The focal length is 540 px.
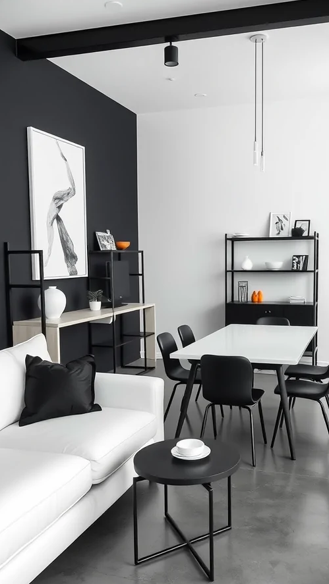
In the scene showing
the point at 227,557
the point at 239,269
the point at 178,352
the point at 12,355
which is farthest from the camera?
the point at 239,269

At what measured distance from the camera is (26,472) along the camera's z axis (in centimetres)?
229

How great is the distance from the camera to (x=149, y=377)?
343 cm

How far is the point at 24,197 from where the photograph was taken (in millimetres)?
5022

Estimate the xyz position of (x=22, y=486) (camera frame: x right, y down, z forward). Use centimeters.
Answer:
(-57, 78, 217)

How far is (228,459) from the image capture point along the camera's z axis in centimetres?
249

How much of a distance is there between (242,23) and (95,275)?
3.27m

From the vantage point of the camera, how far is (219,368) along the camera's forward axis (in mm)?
3645

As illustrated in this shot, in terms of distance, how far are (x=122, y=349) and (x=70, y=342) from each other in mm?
1360

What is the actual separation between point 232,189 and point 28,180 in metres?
3.14

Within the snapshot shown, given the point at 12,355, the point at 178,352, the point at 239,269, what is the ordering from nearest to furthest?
the point at 12,355 < the point at 178,352 < the point at 239,269

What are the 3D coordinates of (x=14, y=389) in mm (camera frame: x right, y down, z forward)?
(-866, 562, 3127)

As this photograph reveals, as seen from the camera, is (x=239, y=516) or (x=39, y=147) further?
(x=39, y=147)

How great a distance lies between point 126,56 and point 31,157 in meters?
1.40

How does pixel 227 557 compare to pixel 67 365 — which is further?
pixel 67 365

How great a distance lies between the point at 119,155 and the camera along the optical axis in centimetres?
709

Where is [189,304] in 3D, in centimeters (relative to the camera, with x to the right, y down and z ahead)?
(35, 18, 759)

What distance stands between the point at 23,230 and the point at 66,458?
2956 millimetres

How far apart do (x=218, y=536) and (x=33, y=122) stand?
403cm

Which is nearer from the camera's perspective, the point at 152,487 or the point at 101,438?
the point at 101,438

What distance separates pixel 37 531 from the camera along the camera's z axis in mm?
2146

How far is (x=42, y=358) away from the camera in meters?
3.53

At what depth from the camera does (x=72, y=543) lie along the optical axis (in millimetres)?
2691
